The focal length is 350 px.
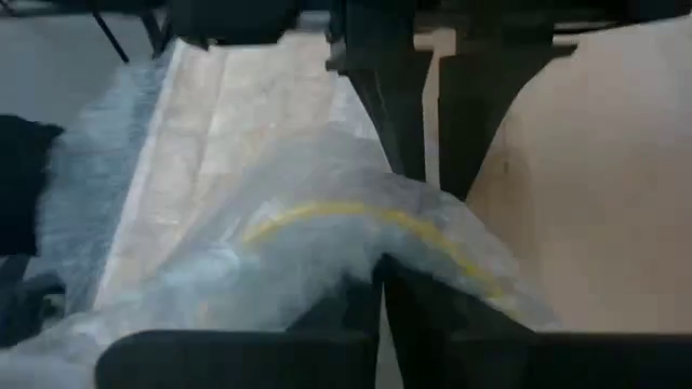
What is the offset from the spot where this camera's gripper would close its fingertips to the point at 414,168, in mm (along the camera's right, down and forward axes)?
(21, -32, 54)

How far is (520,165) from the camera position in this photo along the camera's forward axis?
23.4 centimetres

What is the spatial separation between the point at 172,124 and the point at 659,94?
36.3cm

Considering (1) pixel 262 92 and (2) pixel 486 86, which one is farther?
(1) pixel 262 92

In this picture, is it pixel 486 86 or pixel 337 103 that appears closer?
pixel 486 86

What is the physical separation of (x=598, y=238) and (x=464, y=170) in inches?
4.22

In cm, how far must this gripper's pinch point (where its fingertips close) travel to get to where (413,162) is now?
6.6

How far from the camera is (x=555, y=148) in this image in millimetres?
236

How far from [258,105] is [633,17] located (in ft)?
0.786

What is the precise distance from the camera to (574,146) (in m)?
0.235

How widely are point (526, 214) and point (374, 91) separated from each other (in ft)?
0.456

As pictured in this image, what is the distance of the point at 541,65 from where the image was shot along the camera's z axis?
149 mm

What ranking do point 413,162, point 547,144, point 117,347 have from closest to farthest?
1. point 117,347
2. point 413,162
3. point 547,144

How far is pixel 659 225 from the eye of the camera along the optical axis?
20.6 cm

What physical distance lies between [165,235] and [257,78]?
149mm

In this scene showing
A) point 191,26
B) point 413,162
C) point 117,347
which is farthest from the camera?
point 413,162

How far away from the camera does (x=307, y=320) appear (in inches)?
2.40

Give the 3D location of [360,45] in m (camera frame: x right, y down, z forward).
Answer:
(0.005, -0.057, 0.133)

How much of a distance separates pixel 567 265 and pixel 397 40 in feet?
0.537

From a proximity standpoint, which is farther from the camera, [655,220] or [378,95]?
[655,220]

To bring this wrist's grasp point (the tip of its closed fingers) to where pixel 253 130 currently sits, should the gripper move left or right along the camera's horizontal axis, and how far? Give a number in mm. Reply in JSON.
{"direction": "left", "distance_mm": 84}

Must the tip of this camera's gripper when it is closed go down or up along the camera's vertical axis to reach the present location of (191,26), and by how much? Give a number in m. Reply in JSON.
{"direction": "up", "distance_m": 0.076}

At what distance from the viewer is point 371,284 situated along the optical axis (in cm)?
7.6

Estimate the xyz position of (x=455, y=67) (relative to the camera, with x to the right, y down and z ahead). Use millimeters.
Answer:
(48, -57, 154)

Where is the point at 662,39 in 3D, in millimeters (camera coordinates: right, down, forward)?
(240, -119, 264)

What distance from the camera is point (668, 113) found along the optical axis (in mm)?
236

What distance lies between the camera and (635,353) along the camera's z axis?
3.5 centimetres
